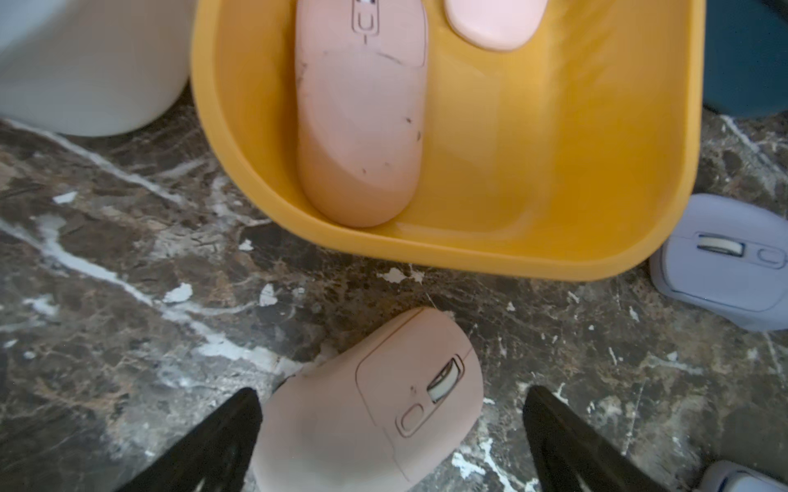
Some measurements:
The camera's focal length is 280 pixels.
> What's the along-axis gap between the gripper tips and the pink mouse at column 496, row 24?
119 millimetres forward.
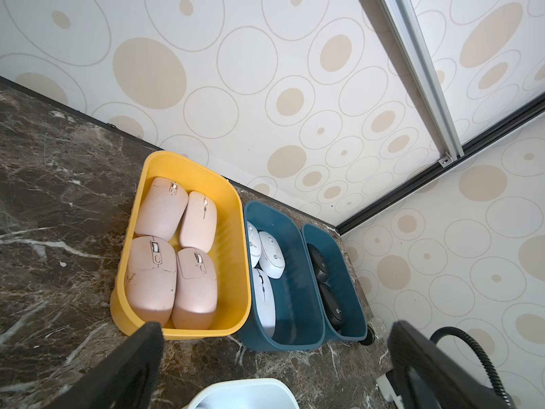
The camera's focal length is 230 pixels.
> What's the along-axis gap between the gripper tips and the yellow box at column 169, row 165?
287 millimetres forward.
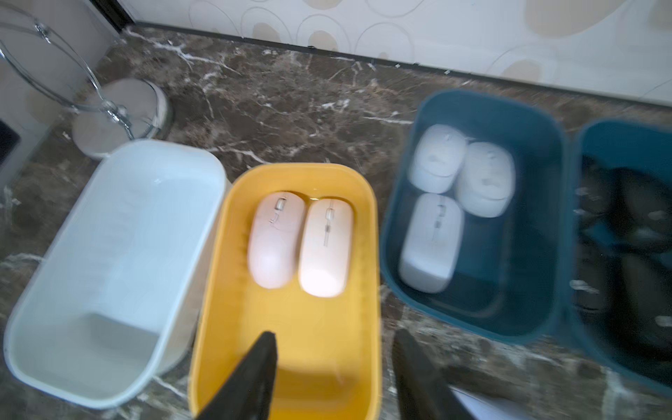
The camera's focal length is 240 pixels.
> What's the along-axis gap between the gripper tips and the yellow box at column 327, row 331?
121 millimetres forward.
